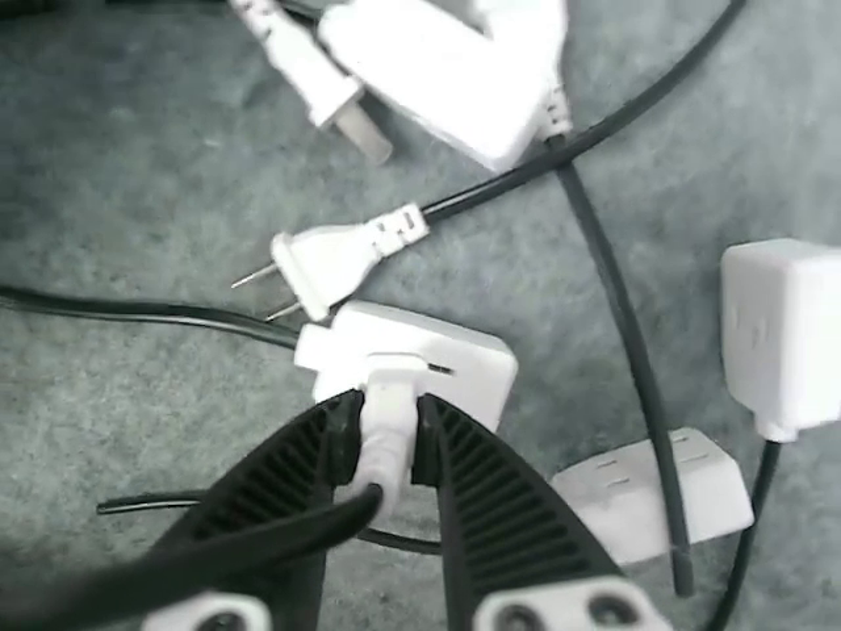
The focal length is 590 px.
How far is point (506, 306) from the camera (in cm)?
17.3
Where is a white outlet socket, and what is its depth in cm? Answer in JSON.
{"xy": [432, 363], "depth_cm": 15.9}
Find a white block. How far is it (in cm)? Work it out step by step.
Location: (783, 329)
Opposite edges: (780, 239), (780, 442)
Apparent size = 442 - 239 = 203 px
Physical size ≈ 5.8 cm
Depth = focal length · physical size / apparent size = 590 · 5.8 / 203 = 16.9 cm
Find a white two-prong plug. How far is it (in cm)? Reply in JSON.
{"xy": [388, 391], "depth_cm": 13.4}
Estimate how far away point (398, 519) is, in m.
0.184
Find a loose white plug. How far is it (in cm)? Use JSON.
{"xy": [329, 262], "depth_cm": 15.8}
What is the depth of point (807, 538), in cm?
19.5
